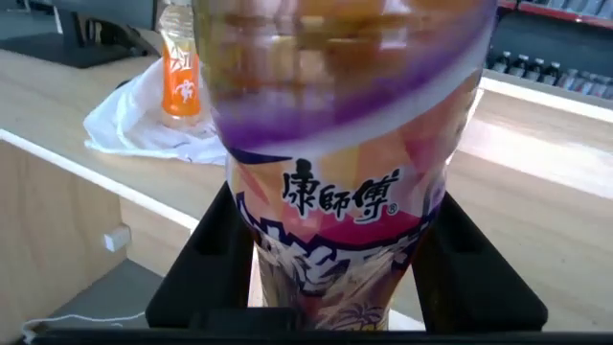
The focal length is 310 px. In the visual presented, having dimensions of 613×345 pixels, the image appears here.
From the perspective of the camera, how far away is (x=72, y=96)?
24.31 inches

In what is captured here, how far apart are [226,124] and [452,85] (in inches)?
1.92

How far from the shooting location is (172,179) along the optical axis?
1.413 feet

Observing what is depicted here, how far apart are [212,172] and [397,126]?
1.398ft

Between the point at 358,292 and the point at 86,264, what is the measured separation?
1509mm

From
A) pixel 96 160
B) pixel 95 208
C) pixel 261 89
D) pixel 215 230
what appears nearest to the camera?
pixel 261 89

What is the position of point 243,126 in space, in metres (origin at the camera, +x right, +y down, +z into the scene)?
(-0.013, -0.010, 0.069)

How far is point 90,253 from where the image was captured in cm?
126.4

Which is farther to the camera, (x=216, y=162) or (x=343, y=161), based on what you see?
(x=216, y=162)

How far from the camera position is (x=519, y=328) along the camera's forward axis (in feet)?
0.217

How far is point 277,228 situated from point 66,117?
0.615 m

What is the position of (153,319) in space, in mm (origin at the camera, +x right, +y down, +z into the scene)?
(-33, 31, 69)

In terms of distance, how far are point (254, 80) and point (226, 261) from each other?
0.048 meters

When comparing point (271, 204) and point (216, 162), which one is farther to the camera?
point (216, 162)

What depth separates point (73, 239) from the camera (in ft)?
3.850

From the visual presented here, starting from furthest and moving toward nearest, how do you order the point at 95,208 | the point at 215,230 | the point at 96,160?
the point at 95,208
the point at 96,160
the point at 215,230

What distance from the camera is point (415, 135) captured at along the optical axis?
0.066 m

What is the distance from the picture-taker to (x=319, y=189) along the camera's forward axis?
0.070 metres

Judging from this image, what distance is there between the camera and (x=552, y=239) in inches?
18.82

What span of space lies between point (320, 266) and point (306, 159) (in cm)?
3.2

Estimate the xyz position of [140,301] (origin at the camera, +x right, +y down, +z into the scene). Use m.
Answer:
(-0.688, 0.532, 1.326)

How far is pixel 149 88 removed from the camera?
569mm

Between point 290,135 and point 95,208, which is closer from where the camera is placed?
point 290,135
